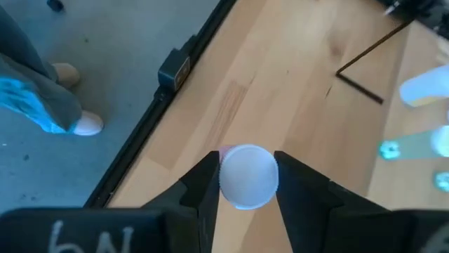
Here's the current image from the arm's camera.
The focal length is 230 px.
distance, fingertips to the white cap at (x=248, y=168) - 1.4 centimeters.
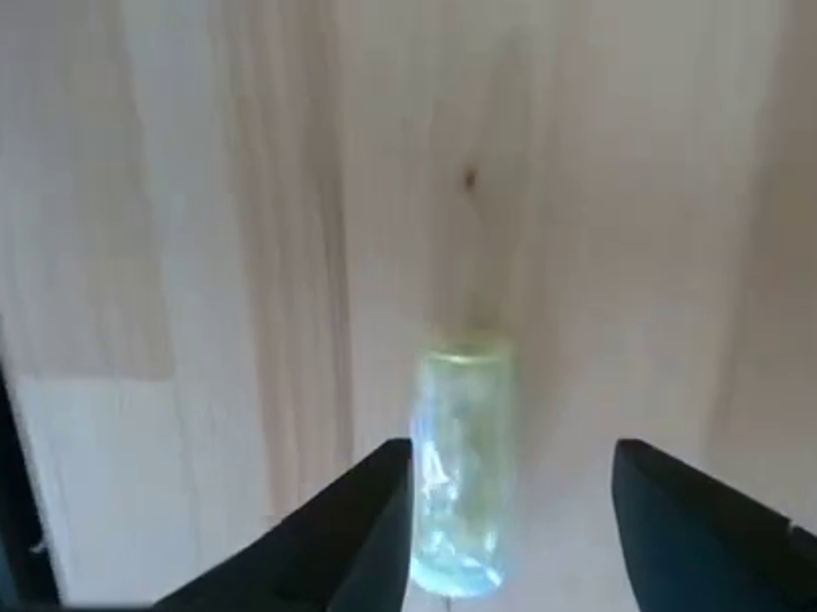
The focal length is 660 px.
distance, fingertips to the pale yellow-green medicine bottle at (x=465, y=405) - 5.4 centimeters.
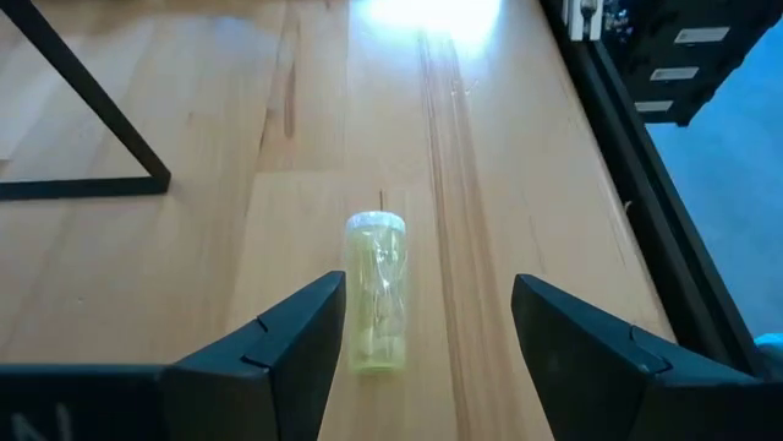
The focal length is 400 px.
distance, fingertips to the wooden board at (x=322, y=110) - 16.4 centimeters.
